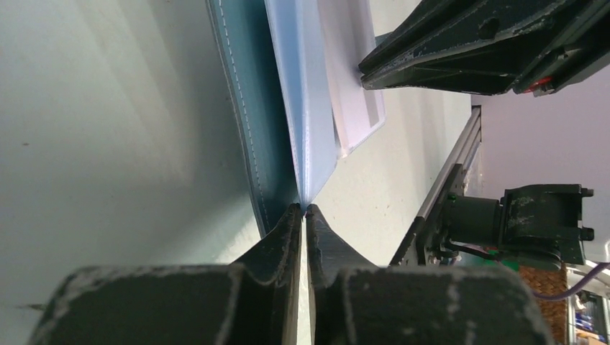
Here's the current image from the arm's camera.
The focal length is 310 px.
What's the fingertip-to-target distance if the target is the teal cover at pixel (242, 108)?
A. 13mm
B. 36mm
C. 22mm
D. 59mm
D
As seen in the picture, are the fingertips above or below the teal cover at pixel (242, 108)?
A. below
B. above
A
